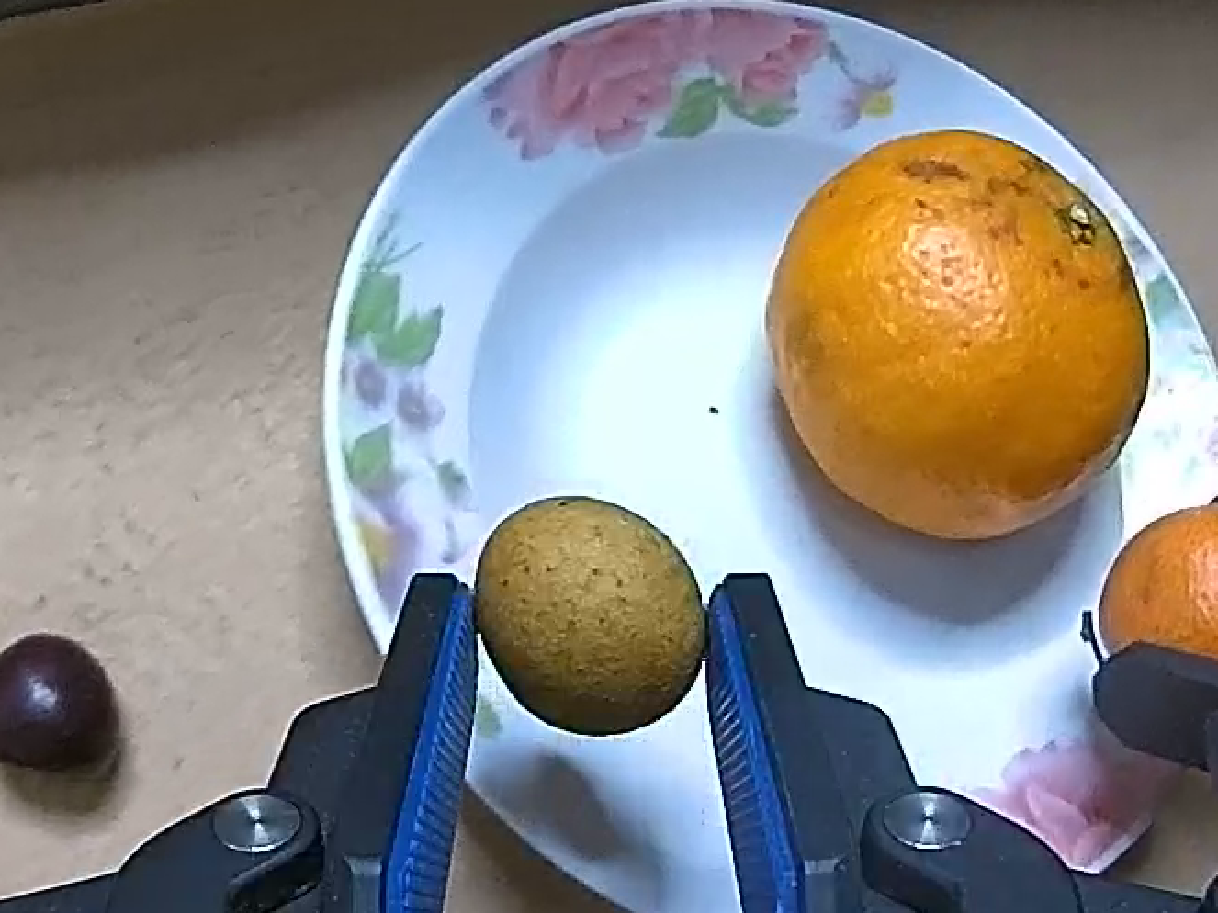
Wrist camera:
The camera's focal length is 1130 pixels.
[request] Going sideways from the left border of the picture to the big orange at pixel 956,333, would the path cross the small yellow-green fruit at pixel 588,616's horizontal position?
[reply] yes
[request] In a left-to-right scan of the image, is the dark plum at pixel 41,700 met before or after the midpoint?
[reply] before
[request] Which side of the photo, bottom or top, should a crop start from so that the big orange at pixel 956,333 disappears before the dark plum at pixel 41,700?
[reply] top
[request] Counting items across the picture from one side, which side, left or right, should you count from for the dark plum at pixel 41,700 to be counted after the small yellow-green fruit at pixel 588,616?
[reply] right
